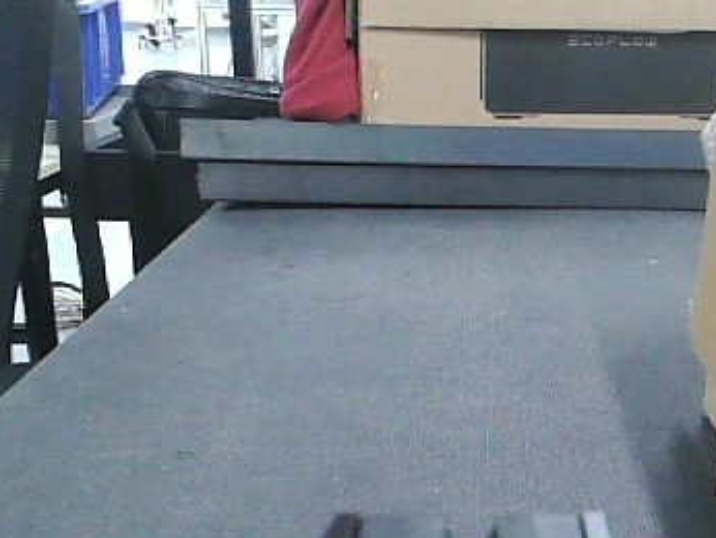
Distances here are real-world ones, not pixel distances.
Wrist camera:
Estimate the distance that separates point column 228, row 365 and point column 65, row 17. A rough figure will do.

0.77 meters

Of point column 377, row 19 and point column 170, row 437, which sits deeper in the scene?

It's point column 377, row 19.

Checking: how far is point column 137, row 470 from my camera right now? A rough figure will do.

0.49 meters, roughly.

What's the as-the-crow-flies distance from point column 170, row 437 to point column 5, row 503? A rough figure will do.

Estimated: 0.08 meters.

